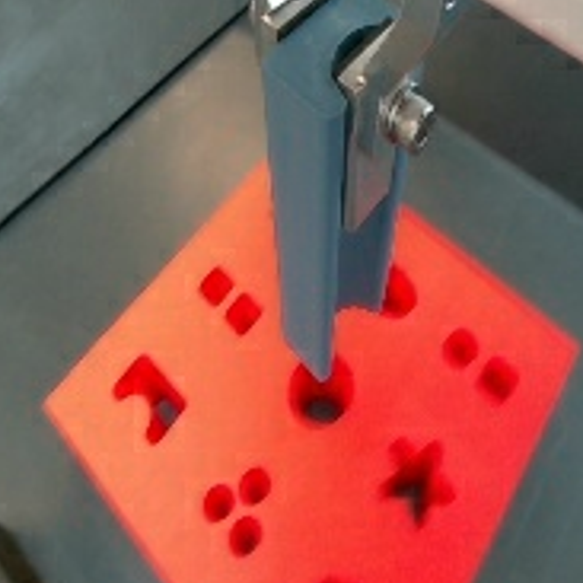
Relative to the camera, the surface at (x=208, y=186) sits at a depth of 42.6cm.
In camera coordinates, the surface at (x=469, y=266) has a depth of 32.3cm.
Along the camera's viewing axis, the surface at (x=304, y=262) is 15.3cm out.
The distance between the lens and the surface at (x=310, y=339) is 17.7cm.
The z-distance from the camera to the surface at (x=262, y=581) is 25.2cm.
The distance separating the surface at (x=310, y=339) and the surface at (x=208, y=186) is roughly 27.3cm.
